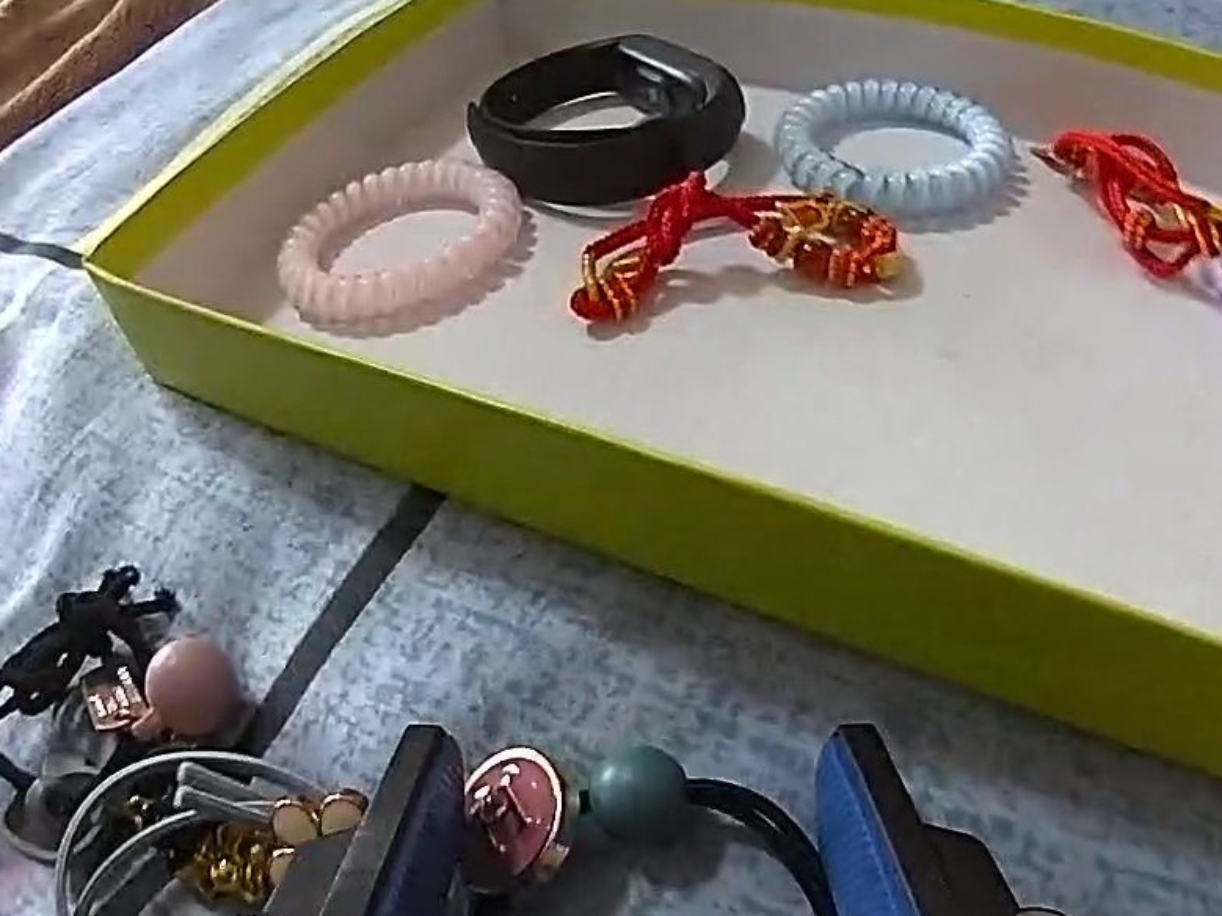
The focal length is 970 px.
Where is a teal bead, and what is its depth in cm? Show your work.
Position in the image: (634, 792)
Opposite edges: (591, 775), (683, 814)
Span in pixels = √((683 − 591)² + (814 − 775)²) = 100 px
True span ≈ 1.3 cm
Depth = focal length × true span / span in pixels = 970 × 1.3 / 100 = 12.6 cm
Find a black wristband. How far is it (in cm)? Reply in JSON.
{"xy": [686, 99], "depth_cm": 20.5}
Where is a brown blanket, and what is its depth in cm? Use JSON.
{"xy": [14, 7], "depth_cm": 57.0}
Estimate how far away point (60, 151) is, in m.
0.279
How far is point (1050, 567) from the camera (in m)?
0.135
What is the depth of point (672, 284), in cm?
18.3
